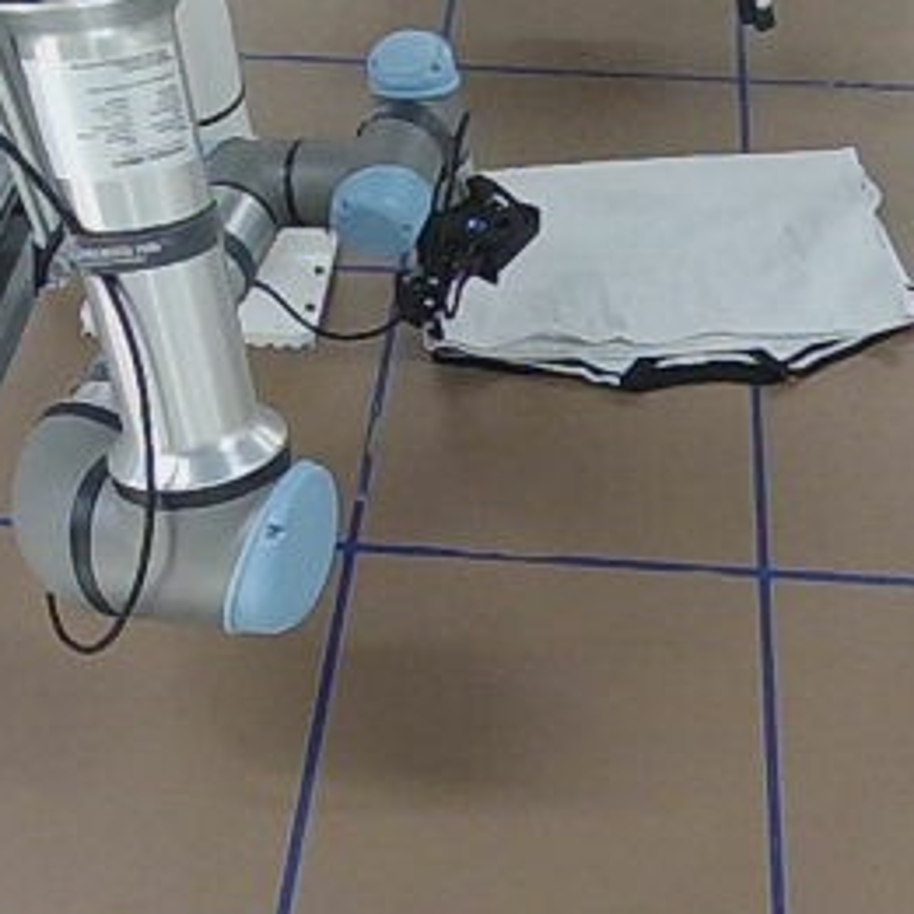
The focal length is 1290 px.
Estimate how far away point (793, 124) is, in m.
1.649
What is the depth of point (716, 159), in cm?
159.4
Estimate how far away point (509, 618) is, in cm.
121.2
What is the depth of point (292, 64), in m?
1.719
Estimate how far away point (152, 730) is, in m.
1.143
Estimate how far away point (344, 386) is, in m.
1.380
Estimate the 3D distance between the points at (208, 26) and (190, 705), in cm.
63.3
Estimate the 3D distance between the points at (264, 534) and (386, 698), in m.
0.378
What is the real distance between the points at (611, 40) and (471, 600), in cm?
95.1
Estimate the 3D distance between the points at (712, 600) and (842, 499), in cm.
18.9
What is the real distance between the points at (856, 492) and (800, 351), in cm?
19.2
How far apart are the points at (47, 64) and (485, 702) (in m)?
0.649
